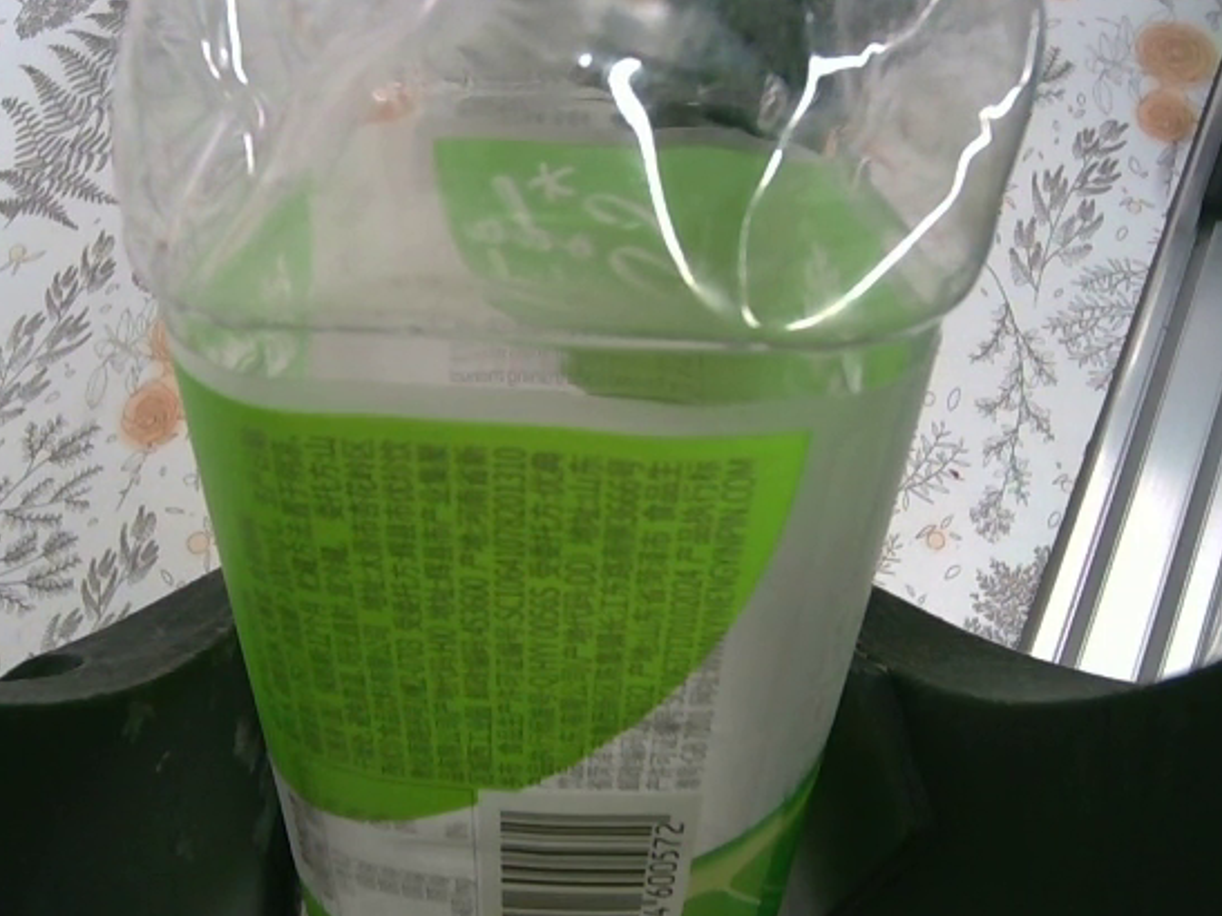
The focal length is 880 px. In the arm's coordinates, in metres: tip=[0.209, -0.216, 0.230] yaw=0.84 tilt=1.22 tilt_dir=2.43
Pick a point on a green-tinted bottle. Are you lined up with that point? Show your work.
Green-tinted bottle: at (541, 570)
Going straight down, the gripper lands at: (539, 503)
Offset right in the image ≈ 0.005 m
Offset up in the image ≈ -0.024 m
Image right, in the arm's axes = (cos(yaw), sin(yaw)) = (cos(0.84), sin(0.84)) = (0.667, 0.745)
Image up, in the arm's axes = (-sin(yaw), cos(yaw)) = (-0.745, 0.667)
Move = offset right · image right + offset up · image up = 0.005 · (0.667, 0.745) + (-0.024) · (-0.745, 0.667) = (0.021, -0.012) m
New position = tip + move = (0.209, -0.216) + (0.021, -0.012) = (0.230, -0.228) m
Distance to move = √(0.021² + (-0.012)²) = 0.024 m
Lined up (within 0.02 m)? 0.024 ≥ 0.02, so no
